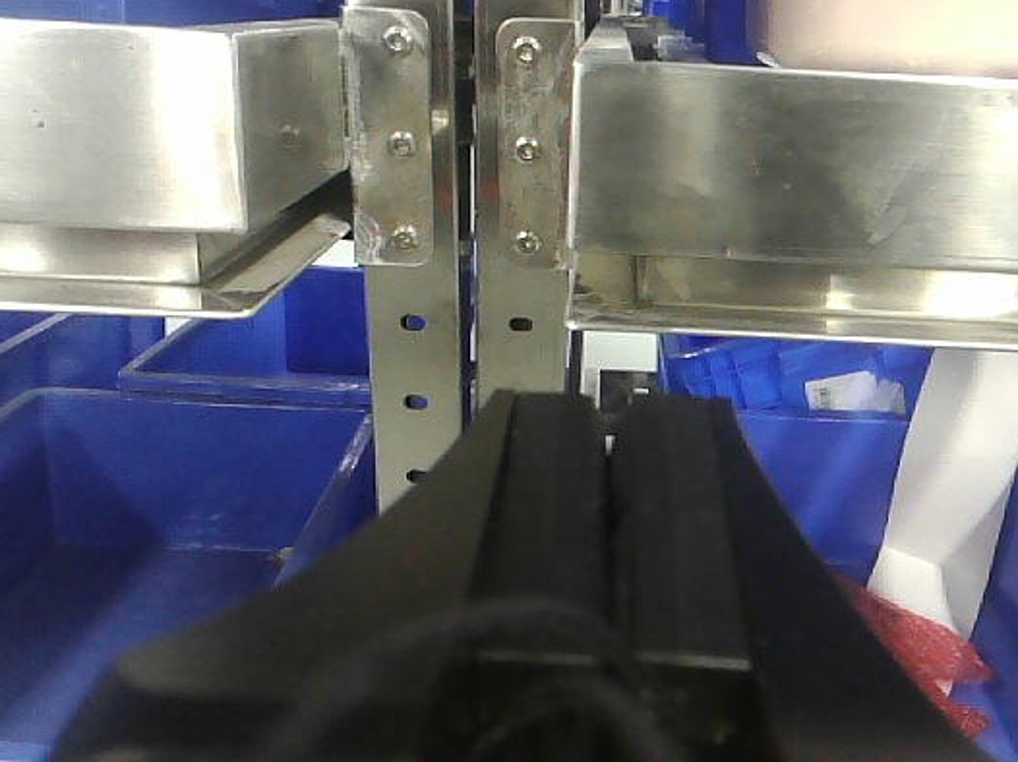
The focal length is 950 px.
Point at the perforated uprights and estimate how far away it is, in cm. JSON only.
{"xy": [395, 356], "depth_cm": 50.9}
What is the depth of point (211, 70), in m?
0.307
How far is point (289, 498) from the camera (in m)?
0.988
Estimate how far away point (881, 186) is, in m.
0.319
